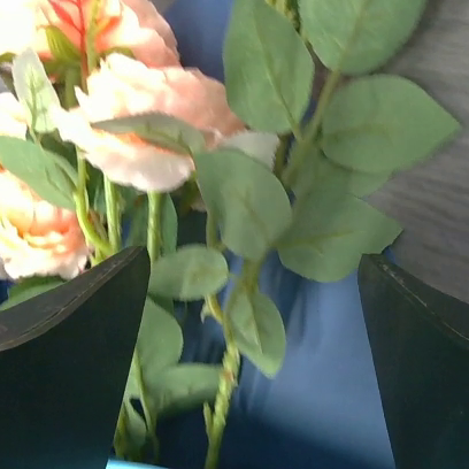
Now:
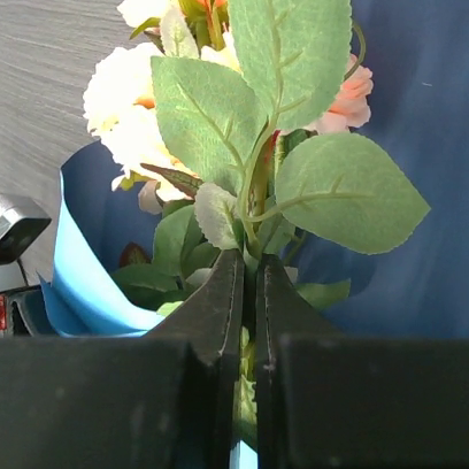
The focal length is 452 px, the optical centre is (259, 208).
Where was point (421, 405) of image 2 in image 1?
on the gripper
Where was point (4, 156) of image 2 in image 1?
out of view
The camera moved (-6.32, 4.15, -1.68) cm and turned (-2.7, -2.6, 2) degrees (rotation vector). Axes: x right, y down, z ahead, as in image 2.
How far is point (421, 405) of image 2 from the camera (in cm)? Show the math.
Same point in image 1: it moves with the camera, so can't triangulate
Estimated depth ≈ 3.1 cm
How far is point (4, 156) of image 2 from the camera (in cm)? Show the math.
Same point in image 1: out of view, so can't triangulate
Estimated depth ≈ 42.5 cm
